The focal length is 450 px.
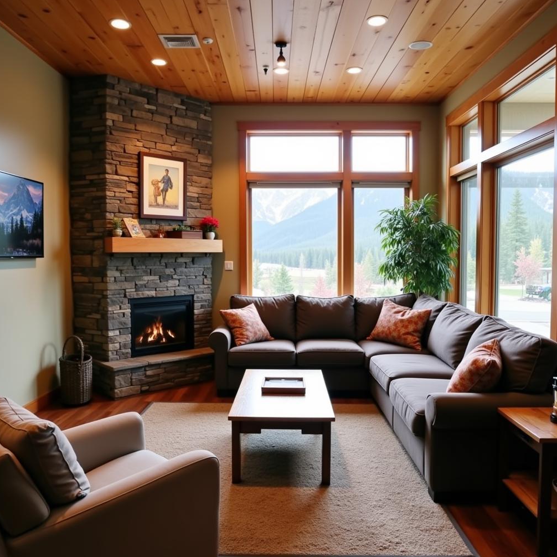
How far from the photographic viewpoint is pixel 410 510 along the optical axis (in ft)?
7.89

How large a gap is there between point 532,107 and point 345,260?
249 cm

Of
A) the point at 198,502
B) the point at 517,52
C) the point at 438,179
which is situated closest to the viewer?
the point at 198,502

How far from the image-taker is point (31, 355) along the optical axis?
3.86 meters

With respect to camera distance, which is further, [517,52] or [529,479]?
[517,52]

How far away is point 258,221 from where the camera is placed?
5495mm

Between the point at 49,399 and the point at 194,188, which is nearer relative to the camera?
the point at 49,399

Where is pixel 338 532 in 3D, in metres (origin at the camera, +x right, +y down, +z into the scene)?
(0.29, 1.25, 2.20)

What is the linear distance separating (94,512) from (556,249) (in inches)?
123

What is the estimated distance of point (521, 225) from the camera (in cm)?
374

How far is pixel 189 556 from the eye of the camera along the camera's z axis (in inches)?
68.4

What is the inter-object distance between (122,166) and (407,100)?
10.8 feet

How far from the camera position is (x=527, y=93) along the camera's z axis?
360 centimetres

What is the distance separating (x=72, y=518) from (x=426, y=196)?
15.0 ft

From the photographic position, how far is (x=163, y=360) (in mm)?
4567

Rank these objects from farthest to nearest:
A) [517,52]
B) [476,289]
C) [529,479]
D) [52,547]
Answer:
[476,289] > [517,52] > [529,479] > [52,547]

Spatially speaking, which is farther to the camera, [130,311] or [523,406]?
[130,311]

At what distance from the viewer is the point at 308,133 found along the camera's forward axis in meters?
5.40

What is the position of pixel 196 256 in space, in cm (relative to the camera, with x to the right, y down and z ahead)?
(-94, -25, 511)

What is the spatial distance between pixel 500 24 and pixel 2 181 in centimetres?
395

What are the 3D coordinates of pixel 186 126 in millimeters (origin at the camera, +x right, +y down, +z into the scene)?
(-1030, -1698, 4987)

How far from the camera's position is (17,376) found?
3.66 meters

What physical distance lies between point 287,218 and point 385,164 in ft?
4.48
